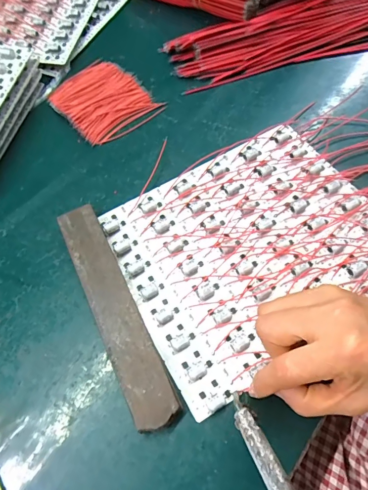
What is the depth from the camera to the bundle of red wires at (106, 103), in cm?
42.5
